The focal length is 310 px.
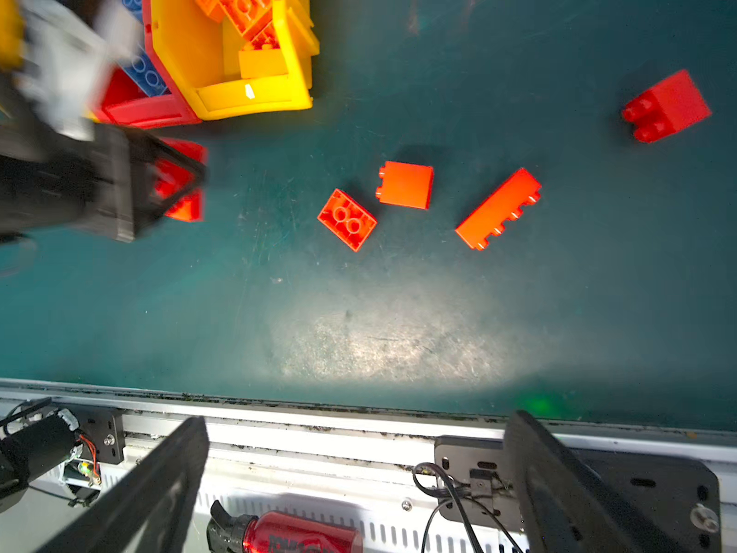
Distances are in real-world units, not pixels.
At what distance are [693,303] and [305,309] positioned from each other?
310 millimetres

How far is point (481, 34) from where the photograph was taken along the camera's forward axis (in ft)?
0.818

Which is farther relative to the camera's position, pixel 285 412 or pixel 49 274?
pixel 49 274

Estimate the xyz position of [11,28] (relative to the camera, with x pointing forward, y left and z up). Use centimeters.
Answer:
(13.6, 18.2, 11.8)

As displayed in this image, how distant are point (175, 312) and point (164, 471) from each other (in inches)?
13.12

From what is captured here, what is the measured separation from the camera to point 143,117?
288mm

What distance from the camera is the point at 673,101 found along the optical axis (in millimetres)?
206

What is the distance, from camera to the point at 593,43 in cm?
23.6

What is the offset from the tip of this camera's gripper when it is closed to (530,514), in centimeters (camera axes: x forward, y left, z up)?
(-0.7, -5.1, -1.4)

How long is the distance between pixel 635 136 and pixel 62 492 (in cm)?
77.9

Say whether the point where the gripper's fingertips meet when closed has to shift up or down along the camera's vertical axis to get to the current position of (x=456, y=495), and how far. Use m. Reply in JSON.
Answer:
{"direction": "down", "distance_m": 0.141}

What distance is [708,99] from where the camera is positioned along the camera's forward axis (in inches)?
8.96

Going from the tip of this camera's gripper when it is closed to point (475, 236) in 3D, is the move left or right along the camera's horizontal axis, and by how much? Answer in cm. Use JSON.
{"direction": "right", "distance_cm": 8.9}

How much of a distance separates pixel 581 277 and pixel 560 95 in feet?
0.439

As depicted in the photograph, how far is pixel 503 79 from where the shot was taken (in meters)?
0.251

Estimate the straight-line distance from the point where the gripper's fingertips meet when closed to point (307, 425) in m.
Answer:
0.266

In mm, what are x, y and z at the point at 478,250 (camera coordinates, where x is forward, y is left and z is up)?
(274, -93, 22)

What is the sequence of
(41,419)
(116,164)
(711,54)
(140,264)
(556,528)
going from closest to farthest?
(556,528)
(116,164)
(711,54)
(140,264)
(41,419)

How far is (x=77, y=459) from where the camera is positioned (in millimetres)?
414

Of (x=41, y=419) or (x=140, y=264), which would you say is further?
(x=41, y=419)

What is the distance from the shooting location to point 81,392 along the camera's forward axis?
0.405 meters

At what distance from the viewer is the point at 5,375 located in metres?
0.446

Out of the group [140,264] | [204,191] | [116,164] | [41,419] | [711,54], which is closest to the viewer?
[116,164]

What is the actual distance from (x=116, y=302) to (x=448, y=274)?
1.322ft

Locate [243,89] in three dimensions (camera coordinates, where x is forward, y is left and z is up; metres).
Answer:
(0.257, 0.111, 0.155)

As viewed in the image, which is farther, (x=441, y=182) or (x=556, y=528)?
(x=441, y=182)

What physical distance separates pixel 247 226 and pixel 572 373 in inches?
12.72
